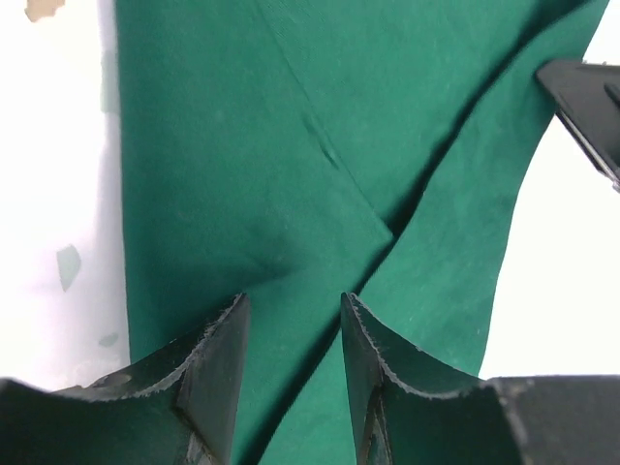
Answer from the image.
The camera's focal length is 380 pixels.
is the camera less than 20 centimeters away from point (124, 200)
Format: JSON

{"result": true}

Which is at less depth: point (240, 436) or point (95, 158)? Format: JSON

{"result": "point (95, 158)"}

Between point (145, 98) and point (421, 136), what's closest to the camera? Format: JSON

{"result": "point (145, 98)"}

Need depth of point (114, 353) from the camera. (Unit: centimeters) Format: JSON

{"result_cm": 12.4}

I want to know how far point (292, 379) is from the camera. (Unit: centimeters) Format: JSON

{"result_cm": 18.4}

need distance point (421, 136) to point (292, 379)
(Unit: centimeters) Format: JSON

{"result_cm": 13.9}

